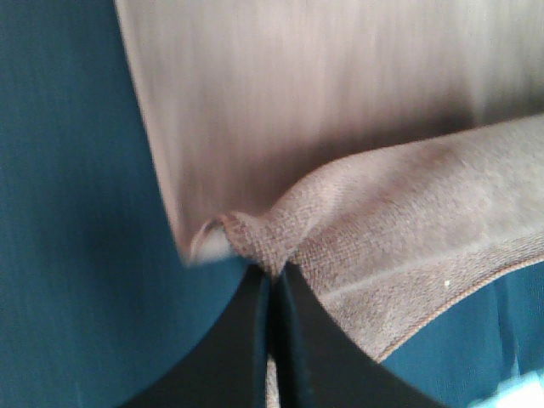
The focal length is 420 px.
Is distance camera to point column 50, row 248 smaller than 300 millimeters? -> Yes
Camera distance of point column 269, row 178 (mm)? -> 210 millimeters
How far is it from point column 105, row 195 over to point column 382, row 109 (mm)? -> 145 millimeters
How far does the camera sit from point column 338, row 26 (mm)? -> 213 millimeters
